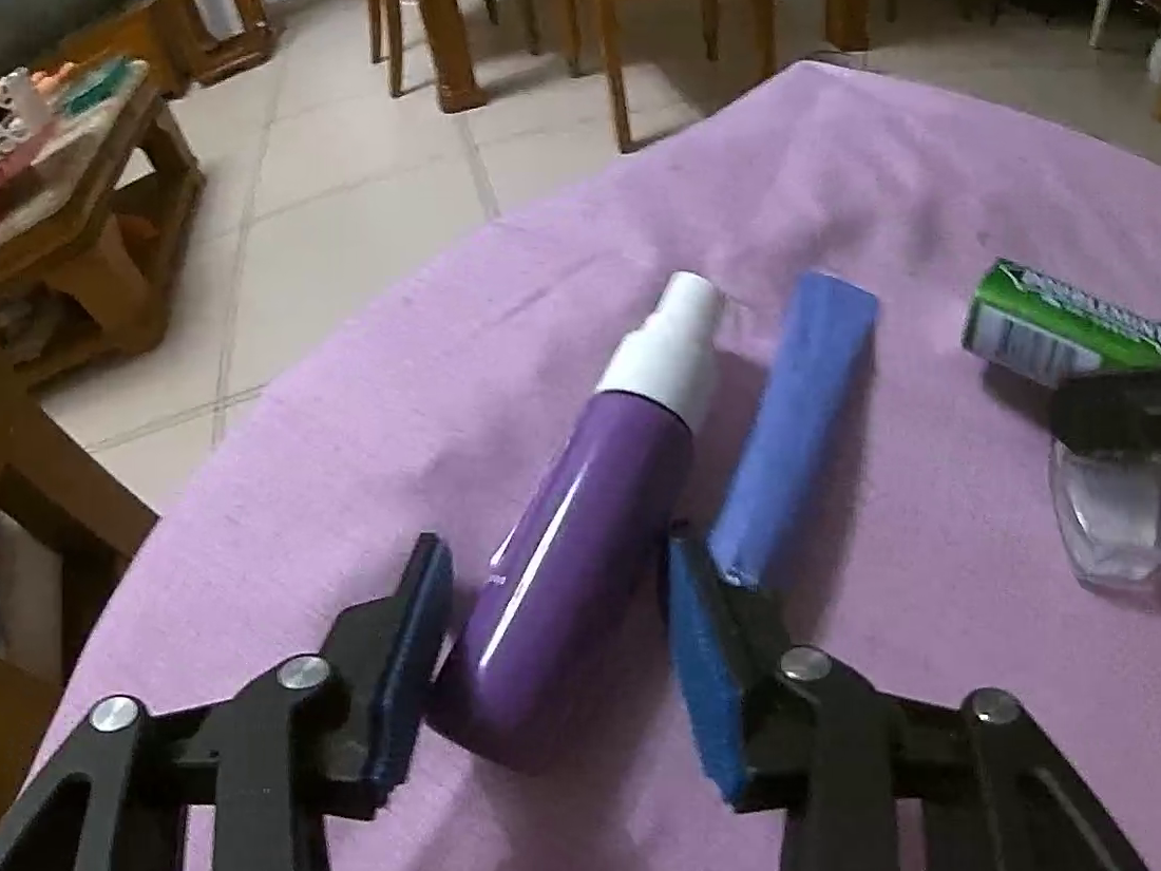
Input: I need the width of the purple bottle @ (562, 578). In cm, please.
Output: 2.0 centimetres.
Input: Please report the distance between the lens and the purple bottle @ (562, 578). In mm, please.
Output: 91 millimetres.
